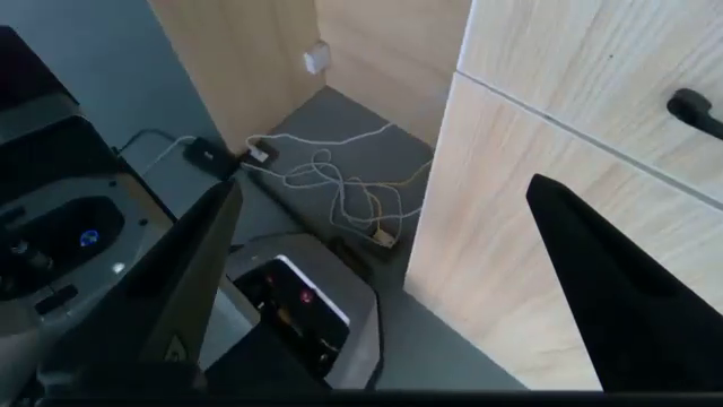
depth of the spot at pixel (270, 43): 4 feet
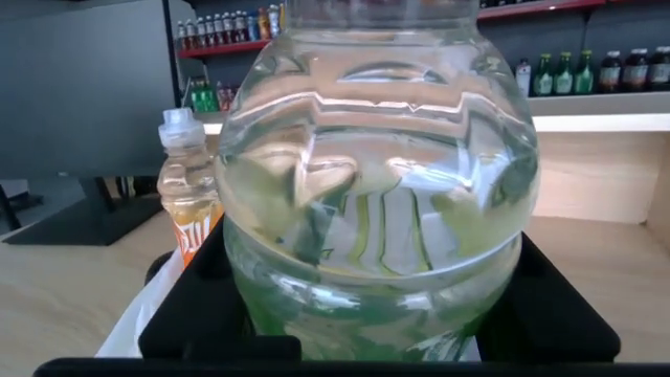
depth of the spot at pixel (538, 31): 6 feet
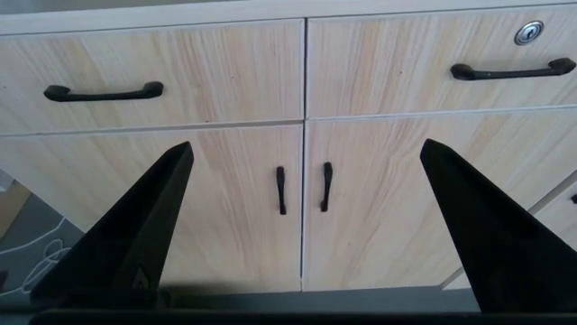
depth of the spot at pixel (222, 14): 1 foot
